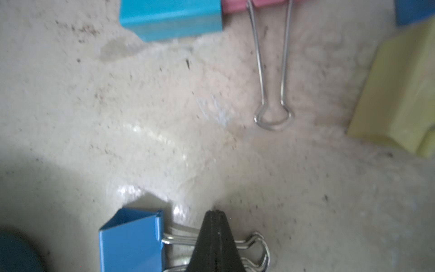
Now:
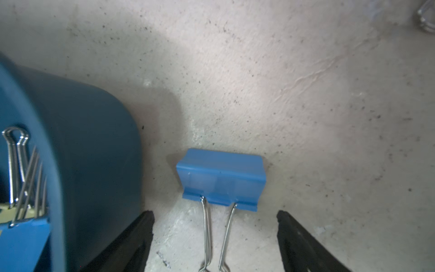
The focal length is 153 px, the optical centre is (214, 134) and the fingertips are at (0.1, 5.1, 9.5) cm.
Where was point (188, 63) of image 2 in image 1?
[80, 185]
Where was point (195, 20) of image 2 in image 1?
[79, 147]
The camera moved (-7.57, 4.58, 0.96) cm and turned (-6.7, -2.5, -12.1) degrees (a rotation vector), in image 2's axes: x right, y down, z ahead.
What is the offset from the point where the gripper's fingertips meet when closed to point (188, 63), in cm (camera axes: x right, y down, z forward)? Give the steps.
In image 1: (80, 185)
Lens distortion: small
Corrected for the turn = (80, 185) rotated by (6.7, 2.5, 12.1) degrees = (89, 138)
Parallax in x = 89 - 188 = -99 px
Pixels from centre = 89 - 214 = -125 px
Depth = (focal length * move right - pixels from centre * move ahead) / parallax = (153 * (-7.57) - (-125) * 0.96) / (-99) = (-1158.21 - (-120)) / (-99) = -1038.21 / (-99) = 10.5 cm
Right of the camera: about -1.8 cm
Down from the camera: about -4.6 cm
From the fingertips = (right, down, depth) - fingertips = (-1.8, -4.6, 10.5) - (0.1, 5.1, 9.5) = (-1.9, -9.7, 1.0) cm
Between the fingers? no
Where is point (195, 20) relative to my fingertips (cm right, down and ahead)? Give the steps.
In image 1: (79, 147)
Lens distortion: small
Corrected for the turn = (79, 147) rotated by (6.7, 2.5, 12.1) degrees = (92, 102)
Parallax in x = 92 - 195 = -103 px
Pixels from centre = 92 - 214 = -122 px
Depth = (focal length * move right - pixels from centre * move ahead) / parallax = (153 * (-7.57) - (-122) * 0.96) / (-103) = (-1158.21 - (-117.12)) / (-103) = -1041.09 / (-103) = 10.1 cm
Right of the camera: about -1.3 cm
Down from the camera: about -7.1 cm
From the fingertips = (right, down, depth) - fingertips = (-1.3, -7.1, 10.1) - (0.1, 5.1, 9.5) = (-1.4, -12.2, 0.6) cm
Between the fingers? no
